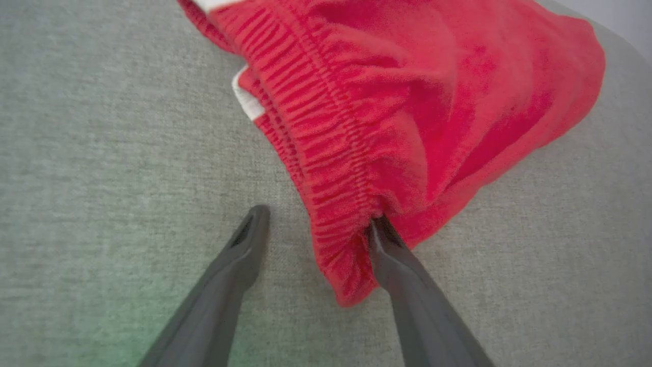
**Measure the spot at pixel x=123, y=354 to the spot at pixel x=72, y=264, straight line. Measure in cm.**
Approximately 3.1 centimeters

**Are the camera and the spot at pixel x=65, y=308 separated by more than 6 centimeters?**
Yes

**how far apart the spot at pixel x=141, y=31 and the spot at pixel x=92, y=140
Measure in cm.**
Approximately 5.1 centimeters

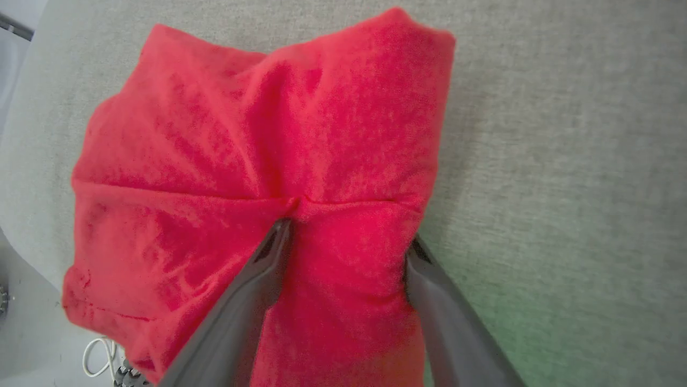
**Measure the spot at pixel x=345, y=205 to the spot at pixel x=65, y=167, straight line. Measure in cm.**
Approximately 25.7 centimeters

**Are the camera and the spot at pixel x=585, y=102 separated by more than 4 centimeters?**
Yes

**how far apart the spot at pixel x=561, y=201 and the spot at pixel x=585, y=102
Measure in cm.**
Approximately 3.4 centimeters

